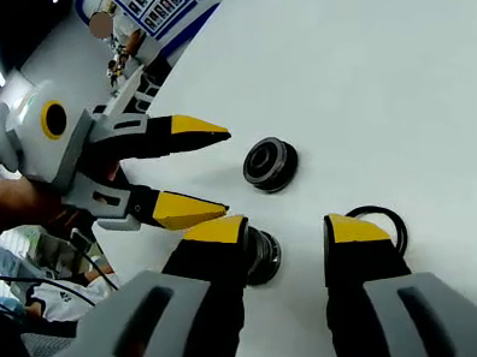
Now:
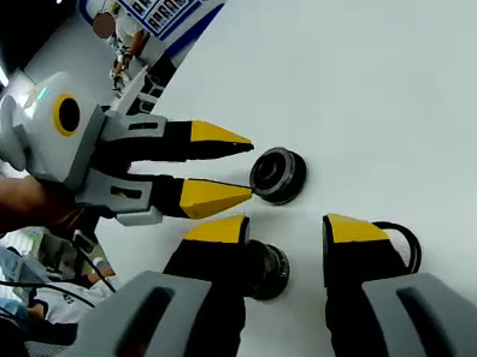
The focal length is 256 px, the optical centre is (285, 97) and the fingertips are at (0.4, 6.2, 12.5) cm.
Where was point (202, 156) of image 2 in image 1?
[185, 148]
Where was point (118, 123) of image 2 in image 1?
[103, 125]
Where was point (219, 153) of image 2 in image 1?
[200, 143]
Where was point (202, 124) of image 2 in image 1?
[183, 118]
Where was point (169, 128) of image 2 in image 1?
[151, 124]
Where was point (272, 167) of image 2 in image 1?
[265, 156]
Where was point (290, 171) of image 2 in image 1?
[281, 160]
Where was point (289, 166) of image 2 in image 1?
[281, 155]
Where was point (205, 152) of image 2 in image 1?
[187, 143]
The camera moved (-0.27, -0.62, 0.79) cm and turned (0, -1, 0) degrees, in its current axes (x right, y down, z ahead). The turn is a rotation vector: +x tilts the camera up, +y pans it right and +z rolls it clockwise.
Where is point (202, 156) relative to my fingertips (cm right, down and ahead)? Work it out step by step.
In image 1: (185, 148)
Lens distortion: too large to triangulate
Estimated depth ≈ 18.1 cm
Right of the camera ≈ -6.2 cm
Down from the camera ≈ 4.5 cm
Offset = (right, down, depth) − fingertips = (-6.2, 4.5, 18.1) − (0.4, 6.2, 12.5) = (-6.6, -1.7, 5.6) cm
Between the fingers? no
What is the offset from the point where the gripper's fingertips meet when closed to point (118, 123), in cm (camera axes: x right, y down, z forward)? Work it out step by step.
In image 1: (103, 125)
Lens distortion: too large to triangulate
Estimated depth ≈ 17.6 cm
Right of the camera ≈ -13.6 cm
Down from the camera ≈ 2.1 cm
Offset = (right, down, depth) − fingertips = (-13.6, 2.1, 17.6) − (0.4, 6.2, 12.5) = (-14.0, -4.1, 5.1) cm
Between the fingers? no
